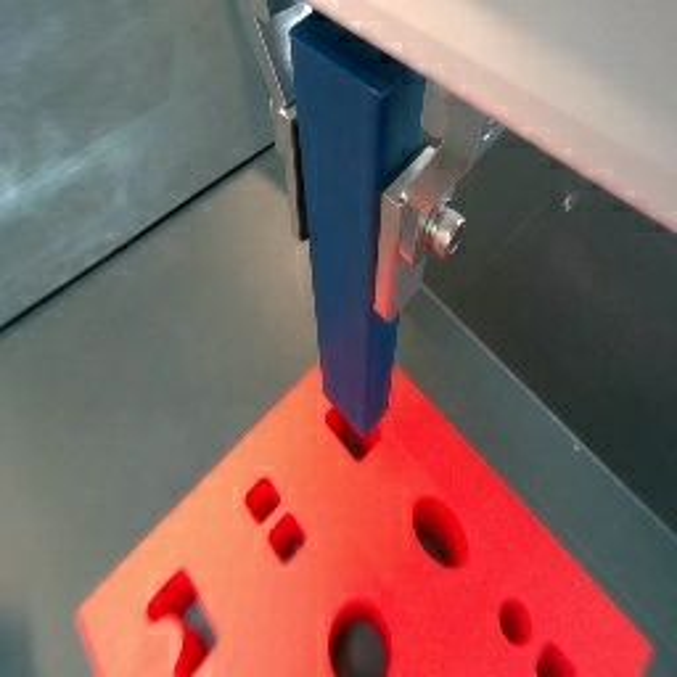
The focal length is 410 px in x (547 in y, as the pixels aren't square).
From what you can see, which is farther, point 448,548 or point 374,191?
point 448,548

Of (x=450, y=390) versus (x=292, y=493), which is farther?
(x=450, y=390)

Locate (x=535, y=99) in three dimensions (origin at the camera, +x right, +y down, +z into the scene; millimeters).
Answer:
(33, -29, 67)

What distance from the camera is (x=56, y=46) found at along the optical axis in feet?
1.334

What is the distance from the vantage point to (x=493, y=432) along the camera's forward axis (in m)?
0.332

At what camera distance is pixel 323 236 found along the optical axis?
143 millimetres

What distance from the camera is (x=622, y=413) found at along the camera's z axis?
29.3 centimetres

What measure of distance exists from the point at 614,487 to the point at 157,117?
502 mm

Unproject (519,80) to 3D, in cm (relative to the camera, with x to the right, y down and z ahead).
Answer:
(3.1, -3.2, 6.7)

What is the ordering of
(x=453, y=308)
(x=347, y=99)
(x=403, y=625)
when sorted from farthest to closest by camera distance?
(x=453, y=308)
(x=403, y=625)
(x=347, y=99)

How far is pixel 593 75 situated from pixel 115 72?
0.488 metres

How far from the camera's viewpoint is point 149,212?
442mm

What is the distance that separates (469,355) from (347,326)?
0.230 meters

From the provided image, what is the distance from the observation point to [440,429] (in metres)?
0.282

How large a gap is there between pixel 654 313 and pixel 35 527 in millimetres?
444

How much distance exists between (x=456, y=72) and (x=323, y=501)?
222 mm

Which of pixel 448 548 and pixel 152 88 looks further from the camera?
pixel 152 88

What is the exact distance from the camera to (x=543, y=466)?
31.8 centimetres

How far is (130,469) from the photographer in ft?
1.071

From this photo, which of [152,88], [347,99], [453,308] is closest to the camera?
[347,99]

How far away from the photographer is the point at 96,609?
23.8cm

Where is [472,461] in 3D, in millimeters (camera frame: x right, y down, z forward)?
(93, 61, 271)

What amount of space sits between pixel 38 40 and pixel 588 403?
1.813 feet
